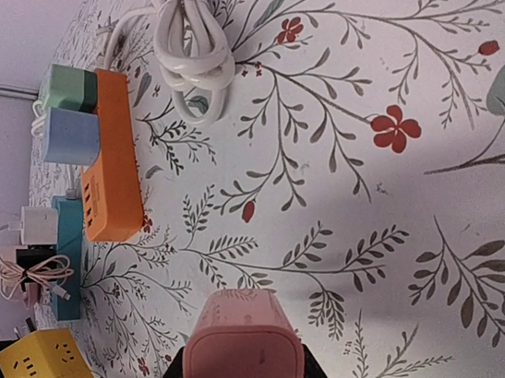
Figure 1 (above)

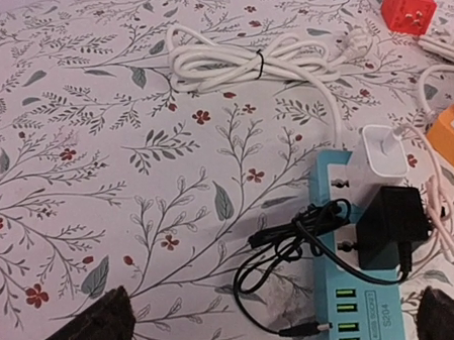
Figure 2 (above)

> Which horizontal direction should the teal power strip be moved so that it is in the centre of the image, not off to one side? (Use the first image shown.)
right
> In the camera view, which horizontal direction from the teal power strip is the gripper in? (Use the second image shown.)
left
